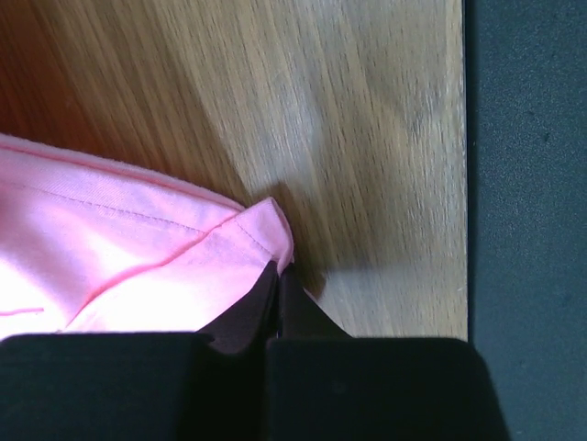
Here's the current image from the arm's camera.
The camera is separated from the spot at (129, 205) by 15 centimeters.
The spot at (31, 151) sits 15 centimeters from the camera.
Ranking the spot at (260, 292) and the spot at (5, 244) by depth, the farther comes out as the spot at (5, 244).
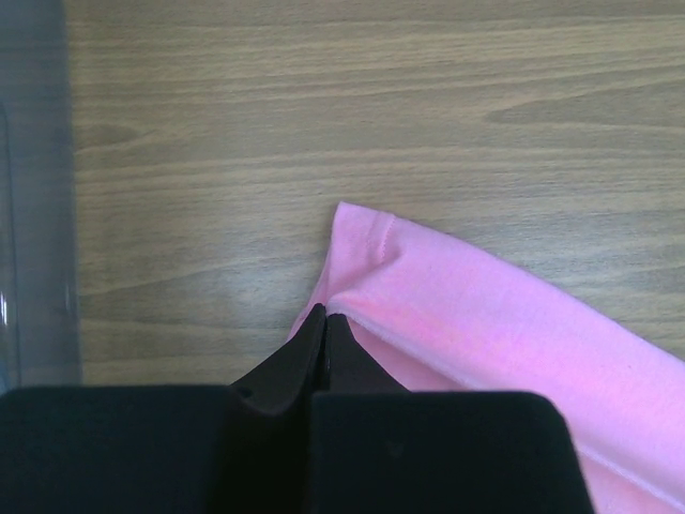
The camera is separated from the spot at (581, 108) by 18 centimeters.
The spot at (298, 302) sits 18 centimeters from the camera.
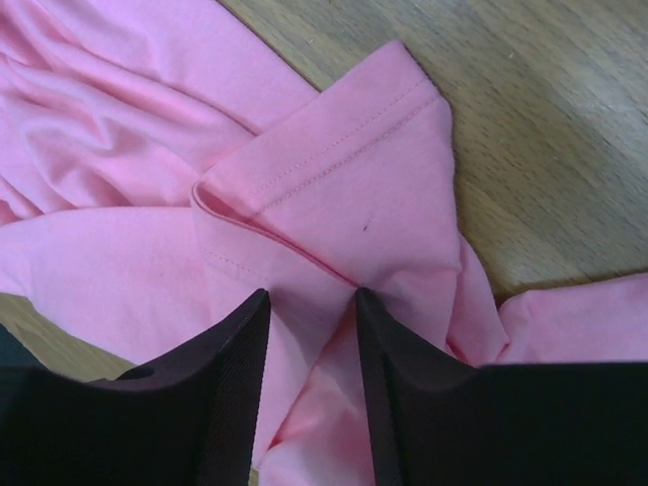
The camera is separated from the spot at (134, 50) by 16 centimeters.
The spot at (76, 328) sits 20 centimeters from the camera.
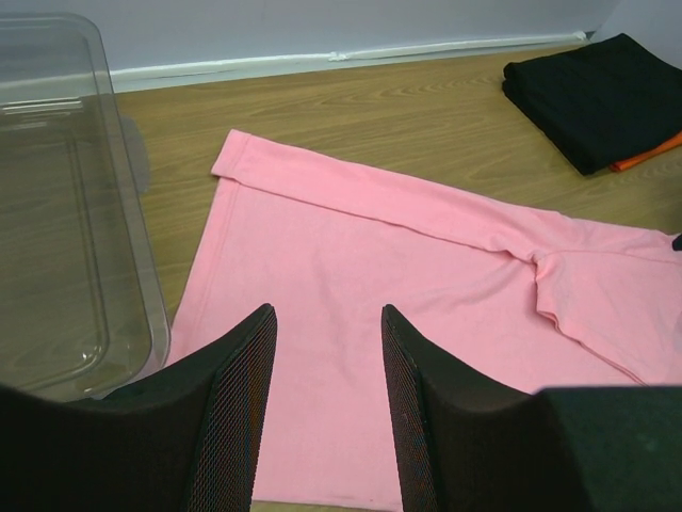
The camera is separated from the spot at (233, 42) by 57 centimeters.
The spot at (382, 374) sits 40 centimeters from the camera.
